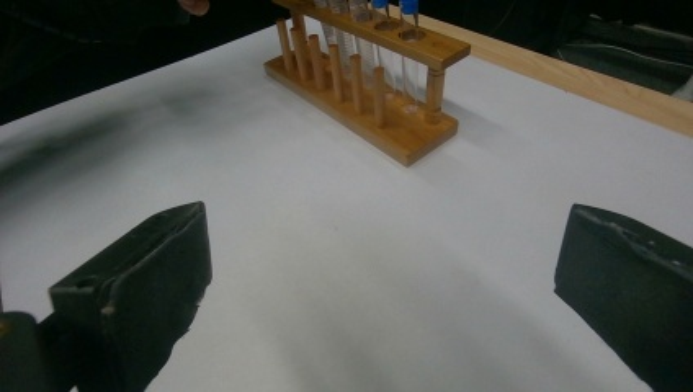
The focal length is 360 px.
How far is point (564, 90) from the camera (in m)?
0.402
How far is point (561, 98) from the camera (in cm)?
35.8
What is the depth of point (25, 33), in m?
0.284
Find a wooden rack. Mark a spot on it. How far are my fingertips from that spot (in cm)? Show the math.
Where the fingertips would meet: pixel (374, 216), depth: about 11.2 cm
Wooden rack: pixel (406, 134), depth: about 31.4 cm
Ahead = object depth - fingertip depth = 31.4 - 11.2 = 20.2 cm
Right of the fingertips: about 4.4 cm
Down from the fingertips: about -6.0 cm
Total distance = sqrt(ahead^2 + right^2 + down^2) = sqrt(20.2^2 + 4.4^2 + (-6.0)^2) = 21.5 cm
